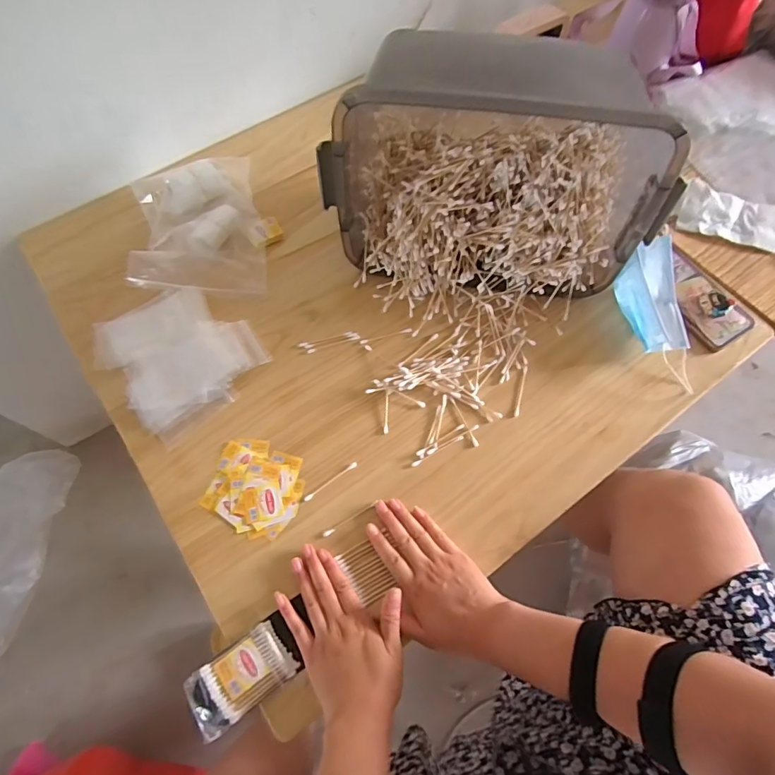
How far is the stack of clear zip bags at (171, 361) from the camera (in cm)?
61.3
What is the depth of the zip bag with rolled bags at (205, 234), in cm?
68.8
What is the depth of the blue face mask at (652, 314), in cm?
61.8
